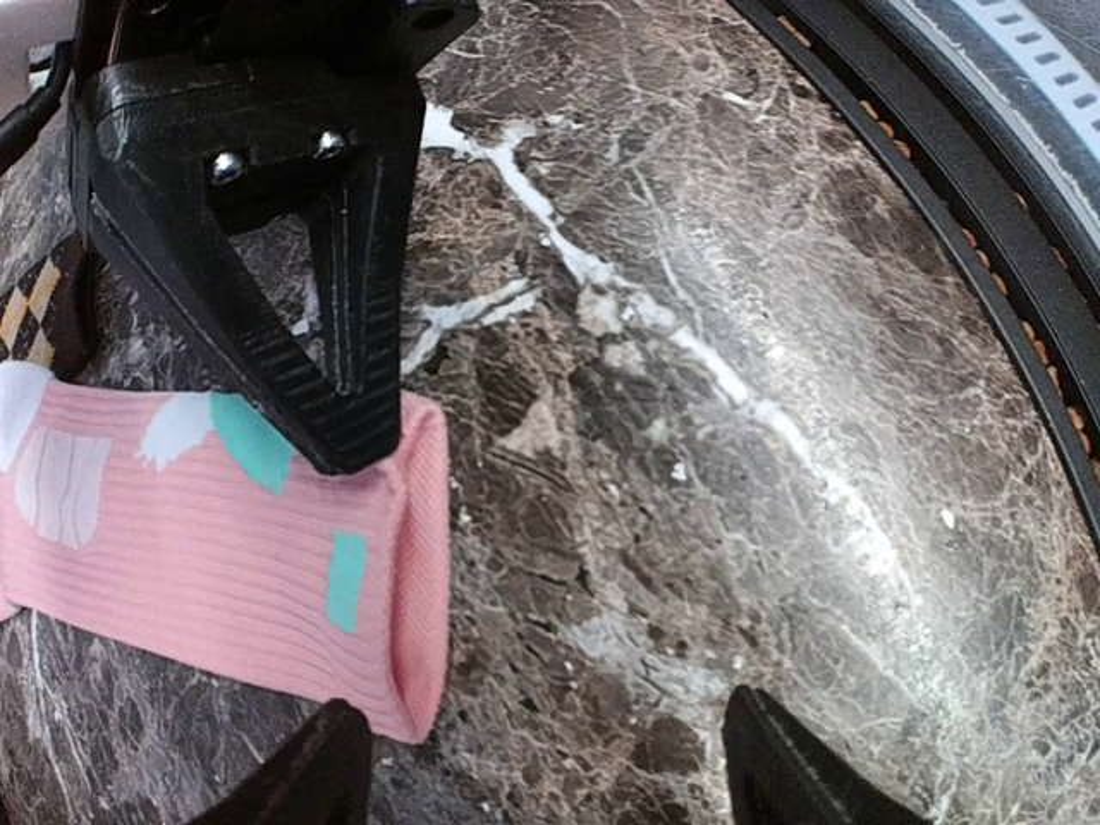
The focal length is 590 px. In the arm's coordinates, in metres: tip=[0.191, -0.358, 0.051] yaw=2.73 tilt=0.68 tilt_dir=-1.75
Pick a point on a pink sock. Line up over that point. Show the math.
Pink sock: at (169, 528)
Spot straight below the gripper: (578, 681)
Offset right in the image: about -0.119 m
Offset up in the image: about 0.034 m
Image right, in the arm's axes = (cos(yaw), sin(yaw)) = (cos(2.73), sin(2.73)) = (-0.916, 0.400)
Image up, in the arm's axes = (-sin(yaw), cos(yaw)) = (-0.400, -0.916)
Move = offset right * image right + offset up * image up = -0.119 * (-0.916, 0.400) + 0.034 * (-0.400, -0.916) = (0.095, -0.079) m
Target = tip + move = (0.191, -0.358) + (0.095, -0.079) = (0.286, -0.437) m
Distance to move = sqrt(0.095^2 + (-0.079)^2) = 0.124 m
Already lined up (within 0.02 m)? 0.124 >= 0.02, so no
